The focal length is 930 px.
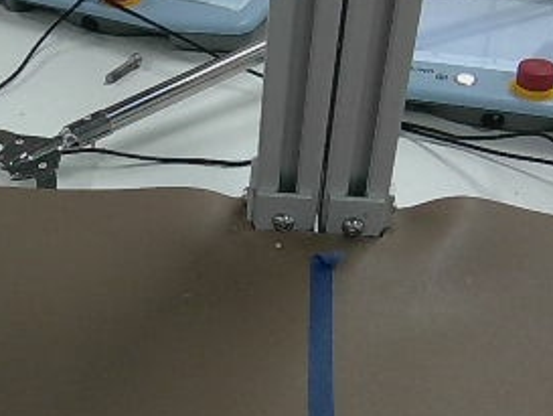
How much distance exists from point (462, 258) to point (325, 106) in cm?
10.3

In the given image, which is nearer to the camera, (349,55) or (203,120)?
(349,55)

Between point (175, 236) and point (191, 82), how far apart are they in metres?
0.281

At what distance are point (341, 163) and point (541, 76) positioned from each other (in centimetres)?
33.6

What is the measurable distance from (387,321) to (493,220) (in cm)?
9.2

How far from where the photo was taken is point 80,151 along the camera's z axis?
675 millimetres

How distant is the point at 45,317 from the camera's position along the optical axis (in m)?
0.402

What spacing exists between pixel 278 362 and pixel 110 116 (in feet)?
1.099

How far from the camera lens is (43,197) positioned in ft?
1.541

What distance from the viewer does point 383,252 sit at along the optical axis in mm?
448

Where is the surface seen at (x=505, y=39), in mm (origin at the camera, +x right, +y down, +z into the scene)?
(191, -142, 811)

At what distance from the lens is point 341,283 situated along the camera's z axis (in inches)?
16.99

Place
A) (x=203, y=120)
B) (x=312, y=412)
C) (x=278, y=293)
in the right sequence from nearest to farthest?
(x=312, y=412) → (x=278, y=293) → (x=203, y=120)

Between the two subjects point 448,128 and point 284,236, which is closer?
point 284,236

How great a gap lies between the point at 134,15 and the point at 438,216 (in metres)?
0.436

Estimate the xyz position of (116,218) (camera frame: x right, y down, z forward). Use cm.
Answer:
(-8.0, 0.5, 46.0)

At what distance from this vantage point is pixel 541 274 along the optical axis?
0.448 m

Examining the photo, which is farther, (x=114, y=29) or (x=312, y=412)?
(x=114, y=29)

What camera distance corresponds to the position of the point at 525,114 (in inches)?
28.33

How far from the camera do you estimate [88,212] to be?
0.462 meters

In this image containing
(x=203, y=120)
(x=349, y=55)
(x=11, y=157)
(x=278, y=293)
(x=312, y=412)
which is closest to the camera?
(x=312, y=412)

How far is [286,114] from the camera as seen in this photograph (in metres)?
0.420

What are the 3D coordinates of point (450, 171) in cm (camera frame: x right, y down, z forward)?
(12.6, -2.7, 69.8)
